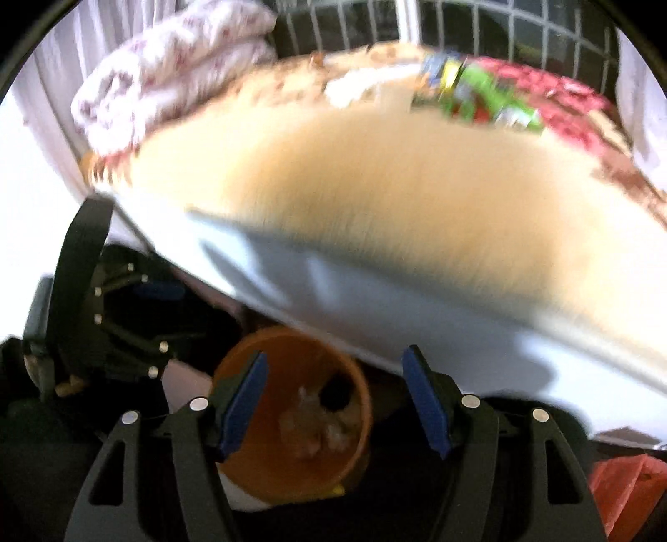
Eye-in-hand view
Which is closer to the camera if you compare the pale table at x=375, y=187 and point x=303, y=292?
Answer:
The pale table at x=375, y=187
Which is closer to the camera if you compare point x=489, y=307 and point x=160, y=183?
Answer:
Point x=489, y=307
Which is closer to the camera if you compare point x=376, y=297 and point x=188, y=411?
Answer:
Point x=188, y=411
